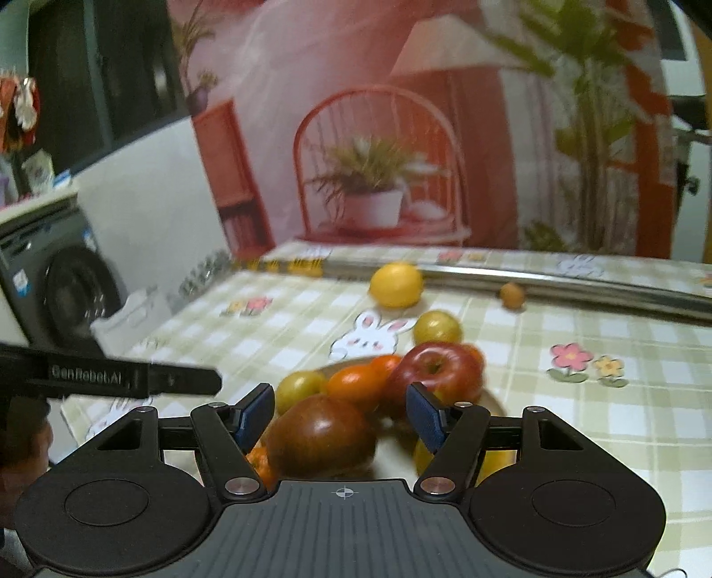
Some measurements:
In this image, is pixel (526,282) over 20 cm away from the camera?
Yes.
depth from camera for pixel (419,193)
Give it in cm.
About 69.2 cm.
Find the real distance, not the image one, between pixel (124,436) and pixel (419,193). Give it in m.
About 0.727 m.
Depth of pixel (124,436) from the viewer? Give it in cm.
About 6.8 cm.
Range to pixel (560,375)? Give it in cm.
About 23.7 cm.
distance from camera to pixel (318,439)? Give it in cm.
About 16.7 cm.
